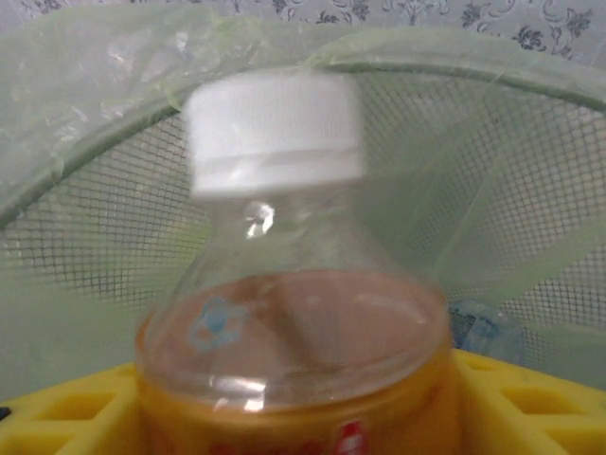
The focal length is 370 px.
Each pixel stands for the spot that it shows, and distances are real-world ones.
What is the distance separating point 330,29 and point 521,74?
0.07m

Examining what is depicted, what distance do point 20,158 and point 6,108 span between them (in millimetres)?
15

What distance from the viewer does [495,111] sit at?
13.9cm

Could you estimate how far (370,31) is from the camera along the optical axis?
0.14m

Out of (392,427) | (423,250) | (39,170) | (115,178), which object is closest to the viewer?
(392,427)

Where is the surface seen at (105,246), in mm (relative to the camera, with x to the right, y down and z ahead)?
(-77, 7, 143)

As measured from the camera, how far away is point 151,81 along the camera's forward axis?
133mm

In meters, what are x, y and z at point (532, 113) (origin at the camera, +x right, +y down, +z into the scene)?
(0.083, -0.041, 0.133)

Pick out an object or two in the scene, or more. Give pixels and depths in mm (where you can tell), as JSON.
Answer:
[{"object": "liner", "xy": [96, 85], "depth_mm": 125}, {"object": "bin", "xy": [454, 85], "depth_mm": 139}, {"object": "orange bottle", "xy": [294, 323]}]

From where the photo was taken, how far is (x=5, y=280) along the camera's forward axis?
4.44 inches

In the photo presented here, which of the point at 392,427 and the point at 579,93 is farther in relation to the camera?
the point at 579,93

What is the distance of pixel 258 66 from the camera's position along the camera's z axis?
0.14 m

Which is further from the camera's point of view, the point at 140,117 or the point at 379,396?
the point at 140,117

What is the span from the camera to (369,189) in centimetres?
19.2

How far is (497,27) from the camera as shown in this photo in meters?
0.20

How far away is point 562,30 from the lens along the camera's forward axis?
19.4 centimetres

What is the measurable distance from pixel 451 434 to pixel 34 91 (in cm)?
14.8

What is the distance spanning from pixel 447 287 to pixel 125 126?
0.19 metres
